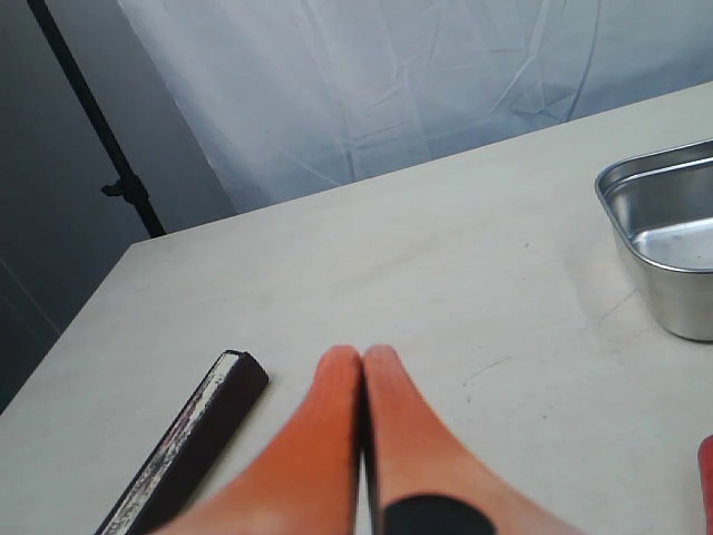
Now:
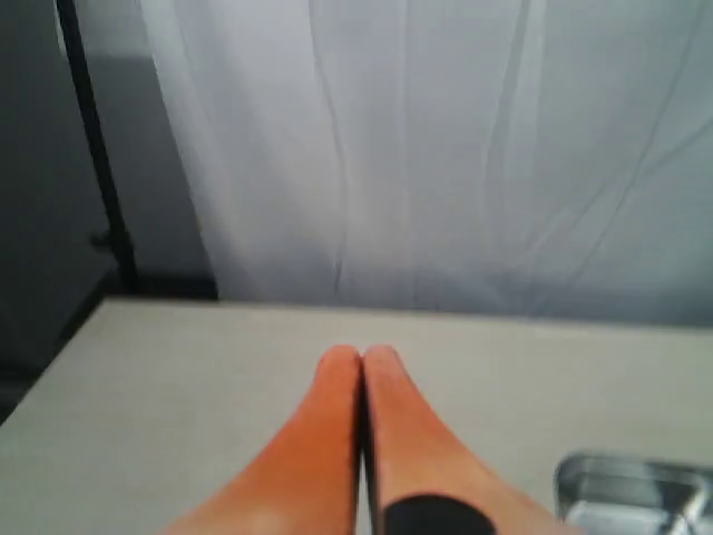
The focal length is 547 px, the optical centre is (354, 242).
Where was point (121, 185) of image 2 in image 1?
[119, 134]
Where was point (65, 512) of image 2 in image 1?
[117, 386]
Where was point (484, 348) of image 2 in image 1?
[509, 155]
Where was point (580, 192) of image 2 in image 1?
out of view
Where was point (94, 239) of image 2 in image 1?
[106, 189]
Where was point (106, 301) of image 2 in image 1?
[134, 245]
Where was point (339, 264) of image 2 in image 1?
[347, 149]
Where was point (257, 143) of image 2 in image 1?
[226, 34]
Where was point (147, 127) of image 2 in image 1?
[122, 60]
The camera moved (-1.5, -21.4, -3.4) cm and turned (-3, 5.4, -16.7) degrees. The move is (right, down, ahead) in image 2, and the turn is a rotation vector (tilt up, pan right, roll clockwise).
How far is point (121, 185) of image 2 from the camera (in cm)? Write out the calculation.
Same point in image 1: (119, 134)
Lens distortion: small
With the camera's turn undone = (119, 134) rotated by (3, -5.4, 16.7) degrees = (100, 24)
Parallax in y = 24 − 185 = -161 px
Pixels from centre = 24 − 242 = -218 px
Depth = (focal length × move down − pixels from centre × move ahead) ÷ parallax = (547 × (-21.4) − (-218) × (-3.4)) ÷ (-161) = (-11705.8 − 741.2) ÷ (-161) = -12447 ÷ (-161) = 77.3 cm
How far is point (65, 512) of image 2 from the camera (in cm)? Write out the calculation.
Same point in image 1: (117, 386)
Lens distortion: small
With the camera's turn undone = (117, 386) rotated by (3, -5.4, 16.7) degrees = (27, 278)
Parallax in y = 278 − 512 = -234 px
Pixels from centre = 278 − 242 = 36 px
Depth = (focal length × move down − pixels from centre × move ahead) ÷ parallax = (547 × (-21.4) − 36 × (-3.4)) ÷ (-234) = (-11705.8 − (-122.4)) ÷ (-234) = -11583.4 ÷ (-234) = 49.5 cm
